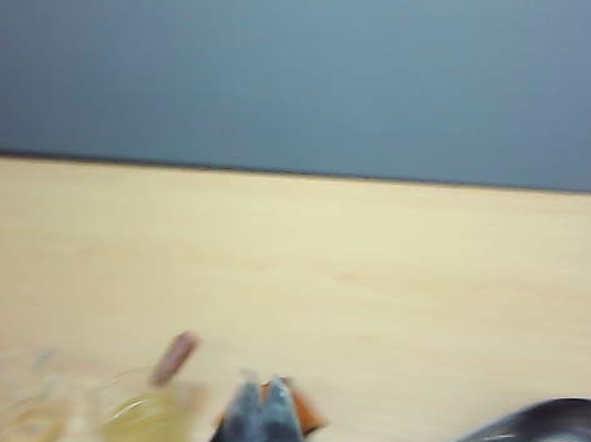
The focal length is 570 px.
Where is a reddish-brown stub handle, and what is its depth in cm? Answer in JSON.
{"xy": [187, 341], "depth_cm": 47.2}
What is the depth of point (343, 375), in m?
0.488
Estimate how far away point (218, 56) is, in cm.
71.3
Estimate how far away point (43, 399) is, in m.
0.483
